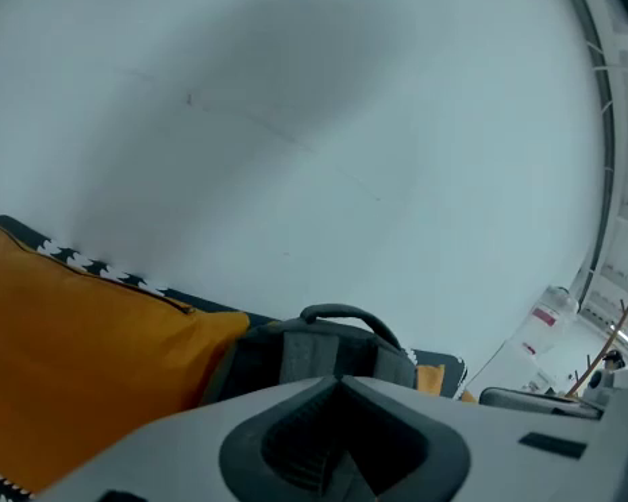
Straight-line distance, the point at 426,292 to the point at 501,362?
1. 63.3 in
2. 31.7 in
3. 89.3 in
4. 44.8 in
4. 44.8 in

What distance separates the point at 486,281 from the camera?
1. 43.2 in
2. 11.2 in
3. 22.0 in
3. 22.0 in

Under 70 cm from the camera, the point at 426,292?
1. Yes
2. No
1. Yes

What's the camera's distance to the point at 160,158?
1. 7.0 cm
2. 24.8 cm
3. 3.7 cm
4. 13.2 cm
2. 24.8 cm

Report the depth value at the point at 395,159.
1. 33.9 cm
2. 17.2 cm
1. 33.9 cm

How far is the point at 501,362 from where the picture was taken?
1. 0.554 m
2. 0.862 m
2. 0.862 m

